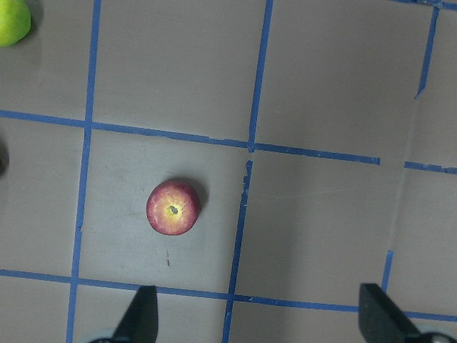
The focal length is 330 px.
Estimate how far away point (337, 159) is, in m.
0.499
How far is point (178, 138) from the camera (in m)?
0.487
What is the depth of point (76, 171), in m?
0.487
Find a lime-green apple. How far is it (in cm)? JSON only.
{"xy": [15, 13], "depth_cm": 41.7}
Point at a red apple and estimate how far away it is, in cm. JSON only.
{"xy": [173, 203], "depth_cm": 43.5}
